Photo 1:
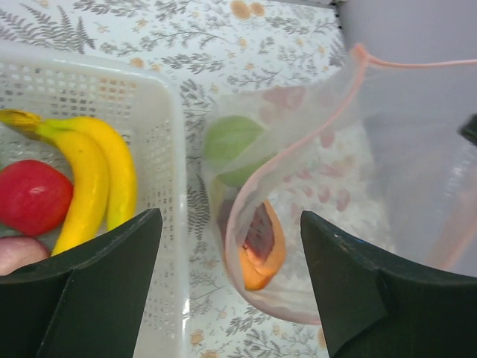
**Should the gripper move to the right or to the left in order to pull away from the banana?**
right

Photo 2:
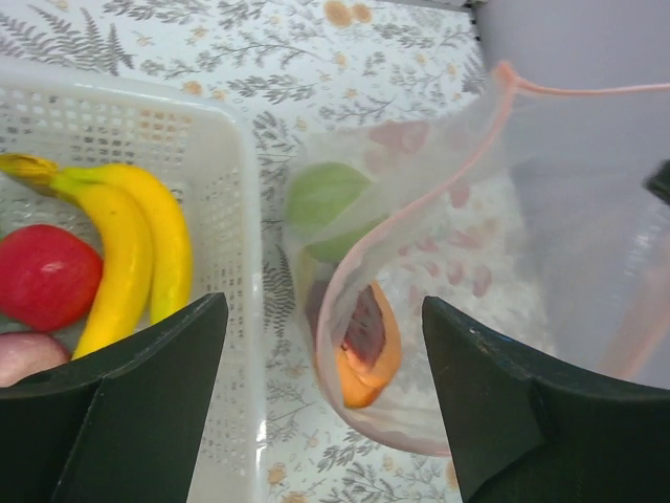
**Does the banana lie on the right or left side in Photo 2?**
left

